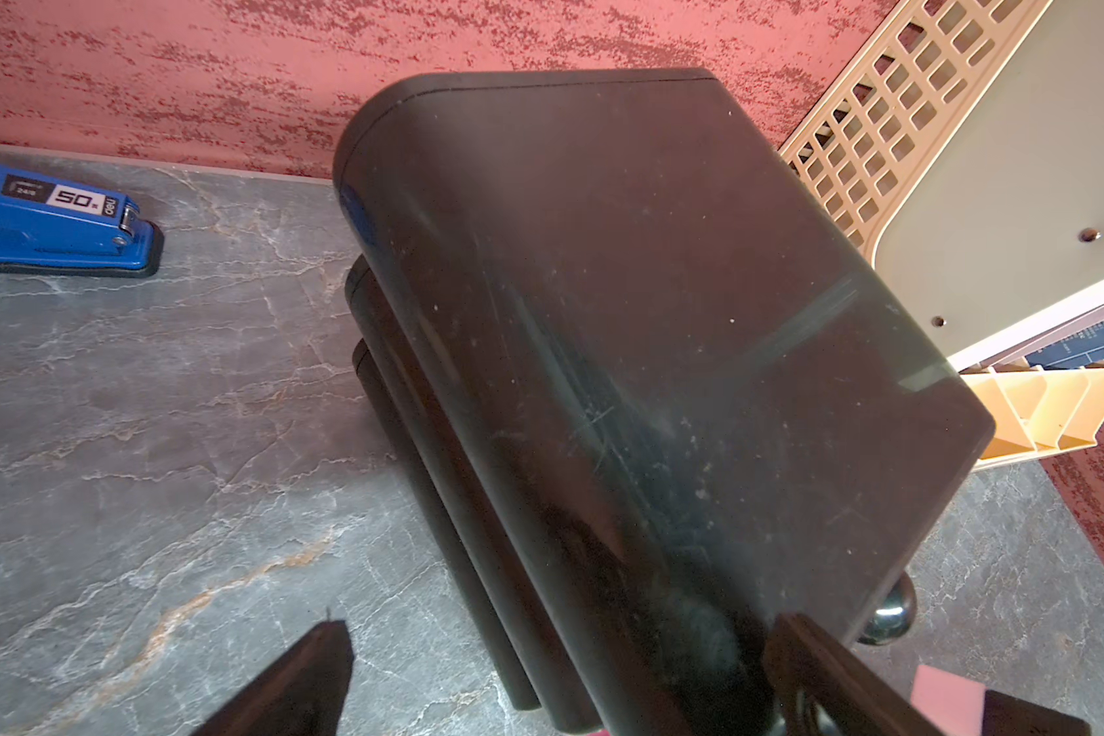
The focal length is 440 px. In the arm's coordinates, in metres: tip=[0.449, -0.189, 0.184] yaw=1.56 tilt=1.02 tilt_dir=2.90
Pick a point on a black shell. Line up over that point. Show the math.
Black shell: at (618, 325)
Going straight down, the gripper lands at: (451, 647)
Gap right in the picture ≈ 0.014 m
Gap up in the picture ≈ 0.074 m
Picture right, in the arm's axes = (cos(yaw), sin(yaw)) = (cos(1.56), sin(1.56)) = (0.011, 1.000)
Picture up, in the arm's axes = (-sin(yaw), cos(yaw)) = (-1.000, 0.011)
Move = gap right × picture right + gap up × picture up = 0.014 × (0.011, 1.000) + 0.074 × (-1.000, 0.011) = (-0.074, 0.015) m
New position = tip + move = (0.449, -0.189) + (-0.074, 0.015) = (0.375, -0.174) m
Distance to move = √((-0.074)² + 0.015²) = 0.076 m
Lined up to begin with (within 0.02 m)? 0.076 ≥ 0.02, so no
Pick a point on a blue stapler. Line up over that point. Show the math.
Blue stapler: at (38, 217)
Going straight down, the gripper lands at: (451, 647)
Gap right in the picture ≈ -0.232 m
Gap up in the picture ≈ 0.179 m
Picture right, in the arm's axes = (cos(yaw), sin(yaw)) = (cos(1.56), sin(1.56)) = (0.011, 1.000)
Picture up, in the arm's axes = (-sin(yaw), cos(yaw)) = (-1.000, 0.011)
Move = gap right × picture right + gap up × picture up = -0.232 × (0.011, 1.000) + 0.179 × (-1.000, 0.011) = (-0.182, -0.230) m
New position = tip + move = (0.449, -0.189) + (-0.182, -0.230) = (0.267, -0.419) m
Distance to move = √((-0.182)² + (-0.230)²) = 0.293 m
Lined up to begin with (within 0.02 m)? 0.293 ≥ 0.02, so no
